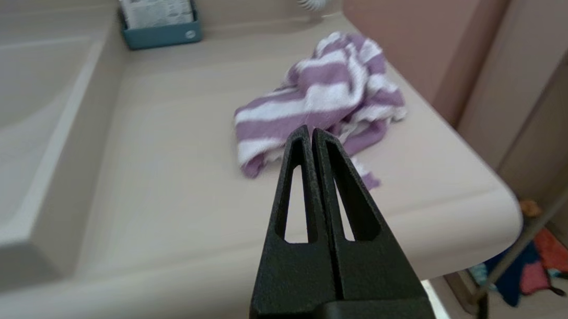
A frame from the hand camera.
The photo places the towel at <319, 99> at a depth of 12.1 in.
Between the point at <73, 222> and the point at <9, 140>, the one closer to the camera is the point at <73, 222>.
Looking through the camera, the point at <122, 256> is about 10.5 in away.
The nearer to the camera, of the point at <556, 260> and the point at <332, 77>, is the point at <332, 77>.
